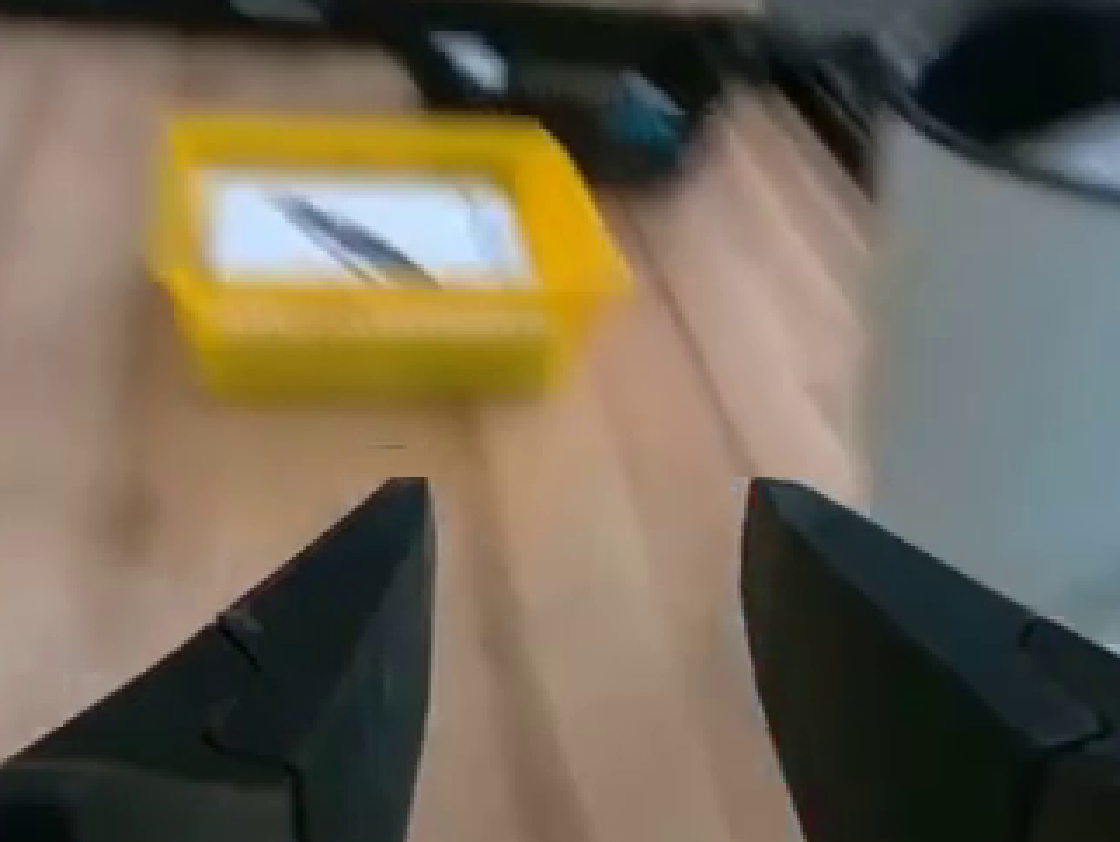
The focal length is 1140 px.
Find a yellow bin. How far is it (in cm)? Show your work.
Location: (293, 339)
Edge pixels: (151, 257), (620, 257)
Span in pixels = 620 - 151 = 469 px
Physical span ≈ 15.5 cm
Distance from the camera = focal length × physical span / span in pixels = 1140 × 15.5 / 469 = 37.7 cm
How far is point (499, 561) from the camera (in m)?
0.35
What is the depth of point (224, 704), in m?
0.06
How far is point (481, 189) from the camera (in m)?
0.45
